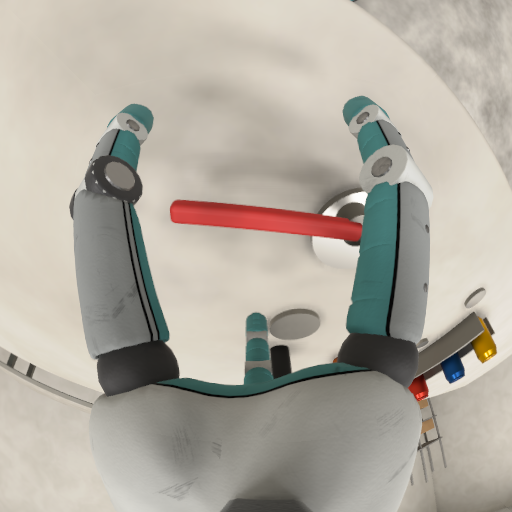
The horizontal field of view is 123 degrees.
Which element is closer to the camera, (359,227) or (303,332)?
(359,227)

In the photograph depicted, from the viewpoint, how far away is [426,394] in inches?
17.34

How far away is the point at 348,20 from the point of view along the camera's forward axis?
9.5 centimetres

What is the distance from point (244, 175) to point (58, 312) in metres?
0.39

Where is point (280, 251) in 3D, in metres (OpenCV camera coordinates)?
(0.024, -0.004, 0.230)

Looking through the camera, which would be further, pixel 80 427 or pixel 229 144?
pixel 80 427

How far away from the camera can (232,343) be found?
1.158ft

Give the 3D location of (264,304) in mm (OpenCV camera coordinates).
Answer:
(10, 59, 286)

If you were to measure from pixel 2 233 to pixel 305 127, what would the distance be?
38.5 centimetres

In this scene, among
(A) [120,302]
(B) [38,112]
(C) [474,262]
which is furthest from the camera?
(C) [474,262]

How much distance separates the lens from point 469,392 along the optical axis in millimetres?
3257

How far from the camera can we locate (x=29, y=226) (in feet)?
0.62

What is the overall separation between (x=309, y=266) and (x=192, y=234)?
0.12 meters

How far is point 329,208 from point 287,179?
0.141 feet

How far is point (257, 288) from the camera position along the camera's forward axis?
266 millimetres

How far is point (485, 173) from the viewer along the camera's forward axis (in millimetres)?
164

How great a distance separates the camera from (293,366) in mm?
430

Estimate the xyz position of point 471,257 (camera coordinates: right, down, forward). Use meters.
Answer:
(0.317, 0.002, 0.250)

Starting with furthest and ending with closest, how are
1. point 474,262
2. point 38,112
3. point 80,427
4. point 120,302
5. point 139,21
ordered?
point 80,427 → point 474,262 → point 38,112 → point 139,21 → point 120,302

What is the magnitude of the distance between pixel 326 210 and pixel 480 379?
6.46 m

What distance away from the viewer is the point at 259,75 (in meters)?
0.13

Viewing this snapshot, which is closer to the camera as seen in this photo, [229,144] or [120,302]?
[120,302]

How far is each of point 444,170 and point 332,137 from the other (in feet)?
0.41
